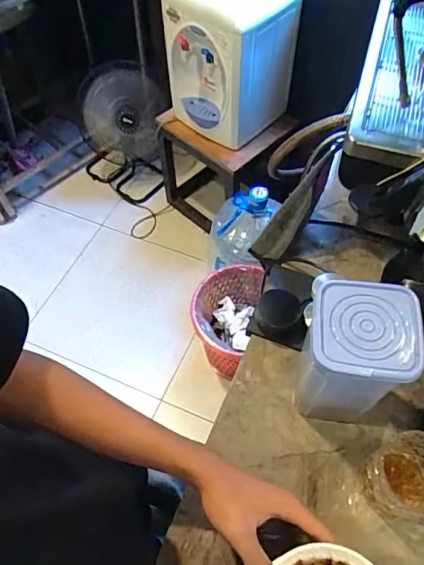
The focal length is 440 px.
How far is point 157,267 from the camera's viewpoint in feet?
6.081

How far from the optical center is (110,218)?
1.936 meters

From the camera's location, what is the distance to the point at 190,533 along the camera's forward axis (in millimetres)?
499

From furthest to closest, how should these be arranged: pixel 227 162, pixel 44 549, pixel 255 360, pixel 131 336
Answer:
pixel 131 336, pixel 227 162, pixel 255 360, pixel 44 549

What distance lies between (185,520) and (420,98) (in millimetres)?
654

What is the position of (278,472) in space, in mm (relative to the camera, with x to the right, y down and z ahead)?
(84, 239, 540)

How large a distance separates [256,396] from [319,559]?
0.826 ft

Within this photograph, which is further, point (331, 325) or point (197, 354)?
point (197, 354)

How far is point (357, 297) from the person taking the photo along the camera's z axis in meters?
0.452

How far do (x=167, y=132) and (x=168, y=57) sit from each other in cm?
24.9

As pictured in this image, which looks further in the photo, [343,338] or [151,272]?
[151,272]

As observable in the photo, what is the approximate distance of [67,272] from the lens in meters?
1.905

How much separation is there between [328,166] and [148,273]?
1.296 meters

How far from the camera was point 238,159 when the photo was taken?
1.570 meters

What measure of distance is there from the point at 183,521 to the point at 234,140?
1.255 meters

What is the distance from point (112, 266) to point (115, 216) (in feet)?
0.769

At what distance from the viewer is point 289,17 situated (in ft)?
4.529

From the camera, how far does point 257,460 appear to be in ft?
1.791

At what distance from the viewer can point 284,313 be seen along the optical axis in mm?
609

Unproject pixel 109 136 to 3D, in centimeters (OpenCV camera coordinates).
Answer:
(-41.7, -58.8, 181.0)

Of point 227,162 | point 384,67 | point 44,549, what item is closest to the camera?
point 44,549

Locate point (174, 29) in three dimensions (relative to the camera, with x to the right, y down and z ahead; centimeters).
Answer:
(-10.4, -70.9, 126.8)

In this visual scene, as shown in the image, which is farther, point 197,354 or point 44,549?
point 197,354
